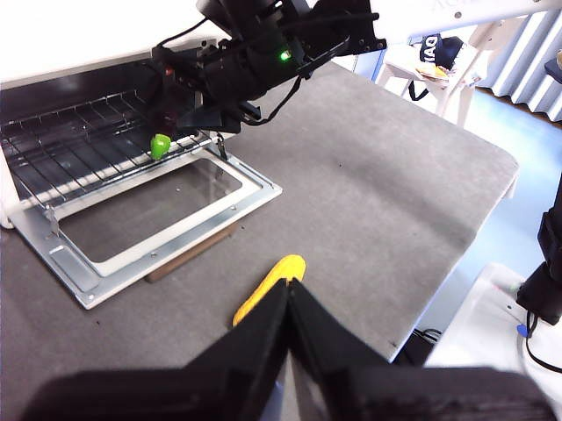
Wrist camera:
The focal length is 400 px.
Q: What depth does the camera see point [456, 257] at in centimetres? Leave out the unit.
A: 59.9
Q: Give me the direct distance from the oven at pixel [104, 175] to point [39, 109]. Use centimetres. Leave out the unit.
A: 16.6
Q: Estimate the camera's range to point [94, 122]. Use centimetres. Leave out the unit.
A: 61.3
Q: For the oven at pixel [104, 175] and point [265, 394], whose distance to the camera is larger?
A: oven at pixel [104, 175]
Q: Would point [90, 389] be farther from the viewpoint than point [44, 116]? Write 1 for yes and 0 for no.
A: 0
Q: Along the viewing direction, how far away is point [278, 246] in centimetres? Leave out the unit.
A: 54.9
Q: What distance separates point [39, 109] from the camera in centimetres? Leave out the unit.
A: 57.2
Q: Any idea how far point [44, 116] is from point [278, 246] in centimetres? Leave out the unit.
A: 38.9
